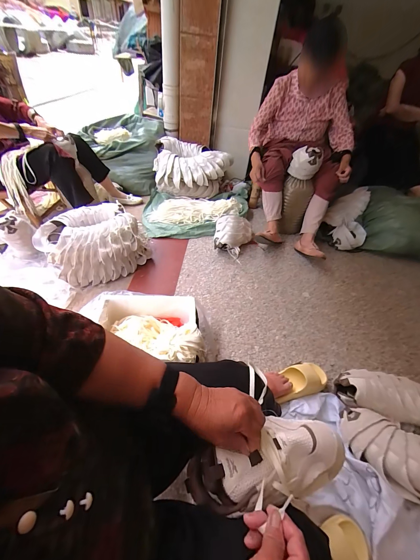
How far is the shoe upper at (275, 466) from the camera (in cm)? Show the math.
Edges: (196, 504), (337, 433)
Actual span ~ 23.9 cm
Span in the image = sqrt((337 - 196)**2 + (504 - 433)**2) = 158 px
Focal length ~ 250 px
Distance from the camera = focal length * actual span / span in the image = 250 * 23.9 / 158 = 37.8 cm
